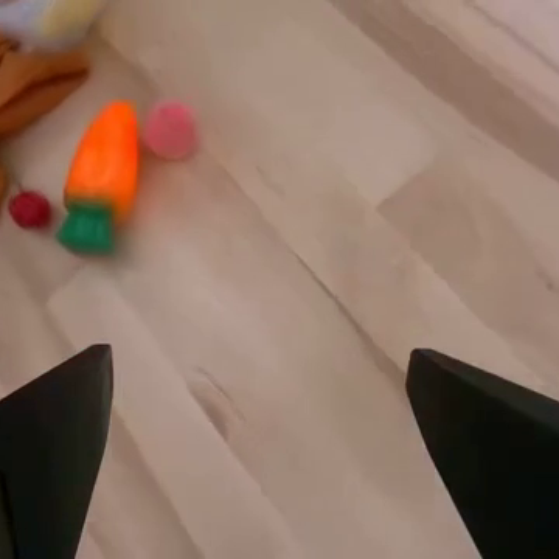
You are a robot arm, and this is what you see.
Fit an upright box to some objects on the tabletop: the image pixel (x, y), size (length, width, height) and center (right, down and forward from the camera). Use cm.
orange toy carrot: [101, 184]; [8.8, 3.3, 3.5]; [-9.4, -5.6, 27.9] cm
pink ball: [168, 131]; [3.0, 2.7, 2.4]; [-6.2, -8.4, 28.7] cm
small red berry: [28, 208]; [2.2, 2.0, 1.8]; [-14.7, -4.1, 29.0] cm

